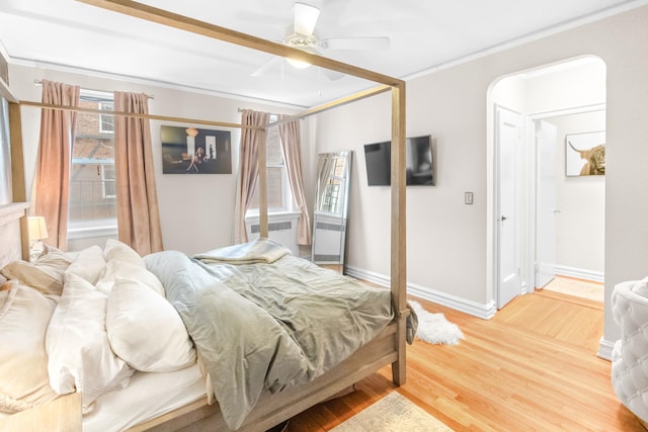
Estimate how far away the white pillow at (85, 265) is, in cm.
205.7
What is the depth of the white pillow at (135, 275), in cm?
191.2
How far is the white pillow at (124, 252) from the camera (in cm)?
225.8
